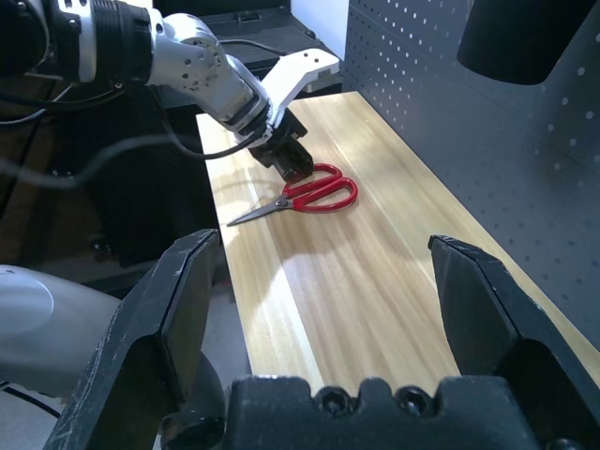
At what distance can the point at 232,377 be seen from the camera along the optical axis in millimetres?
897

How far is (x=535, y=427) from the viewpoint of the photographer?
75mm

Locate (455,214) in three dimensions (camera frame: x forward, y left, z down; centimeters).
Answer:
(43.6, -18.9, -1.0)

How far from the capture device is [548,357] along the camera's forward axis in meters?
0.072

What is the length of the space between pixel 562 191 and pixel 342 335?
226 mm

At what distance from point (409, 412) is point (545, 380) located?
36mm

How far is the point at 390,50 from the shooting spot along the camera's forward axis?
1.754 ft

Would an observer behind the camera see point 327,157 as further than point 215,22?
No

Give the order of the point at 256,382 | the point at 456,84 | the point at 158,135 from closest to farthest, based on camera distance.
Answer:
the point at 256,382 → the point at 456,84 → the point at 158,135

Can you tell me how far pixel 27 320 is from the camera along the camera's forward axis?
28.6cm

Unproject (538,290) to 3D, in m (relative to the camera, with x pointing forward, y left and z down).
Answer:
(0.359, -0.238, 0.066)

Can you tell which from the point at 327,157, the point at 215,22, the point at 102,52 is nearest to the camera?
the point at 102,52

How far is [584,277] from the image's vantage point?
313 mm

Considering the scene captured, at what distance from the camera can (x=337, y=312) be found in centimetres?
34.3

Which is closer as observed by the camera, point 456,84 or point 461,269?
point 461,269

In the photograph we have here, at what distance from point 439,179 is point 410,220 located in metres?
0.094

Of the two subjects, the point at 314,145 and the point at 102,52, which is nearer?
the point at 102,52

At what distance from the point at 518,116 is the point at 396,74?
22.9 centimetres

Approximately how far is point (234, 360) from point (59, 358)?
2.214 feet

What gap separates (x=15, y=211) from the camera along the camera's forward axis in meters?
1.309

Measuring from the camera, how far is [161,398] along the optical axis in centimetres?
8.7

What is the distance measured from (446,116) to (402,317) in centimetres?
25.2

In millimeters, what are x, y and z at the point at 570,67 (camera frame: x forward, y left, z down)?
(290, -216, -121)
